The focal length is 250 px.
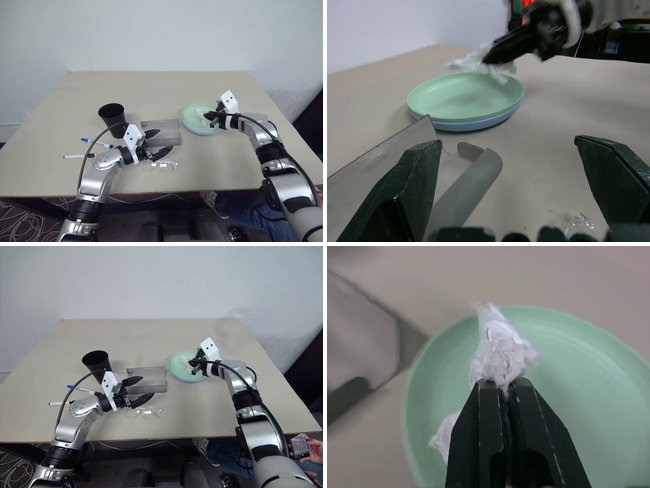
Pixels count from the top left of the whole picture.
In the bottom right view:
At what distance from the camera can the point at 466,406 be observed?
7.7cm

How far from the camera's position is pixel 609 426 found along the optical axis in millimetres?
199

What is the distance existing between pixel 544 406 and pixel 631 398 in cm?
16.9

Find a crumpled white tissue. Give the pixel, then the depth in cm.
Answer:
[499,350], 10.1 cm

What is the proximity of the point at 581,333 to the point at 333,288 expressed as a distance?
0.834ft

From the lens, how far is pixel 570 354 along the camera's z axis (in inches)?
9.16

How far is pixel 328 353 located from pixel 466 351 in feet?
0.38

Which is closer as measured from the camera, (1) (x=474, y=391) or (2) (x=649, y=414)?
(1) (x=474, y=391)

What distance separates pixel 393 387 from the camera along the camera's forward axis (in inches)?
7.35

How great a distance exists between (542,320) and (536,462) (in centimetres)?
18.9

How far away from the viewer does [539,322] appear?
23.7cm

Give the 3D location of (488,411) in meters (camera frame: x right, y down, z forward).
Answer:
(0.000, 0.013, 0.073)

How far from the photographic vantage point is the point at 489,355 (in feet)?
0.32

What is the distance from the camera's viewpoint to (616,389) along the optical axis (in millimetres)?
218

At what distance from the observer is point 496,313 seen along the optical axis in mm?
129

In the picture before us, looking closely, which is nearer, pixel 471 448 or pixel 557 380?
pixel 471 448

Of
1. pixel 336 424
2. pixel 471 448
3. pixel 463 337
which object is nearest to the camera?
pixel 471 448

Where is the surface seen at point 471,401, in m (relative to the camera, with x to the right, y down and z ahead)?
(-0.005, 0.011, 0.078)
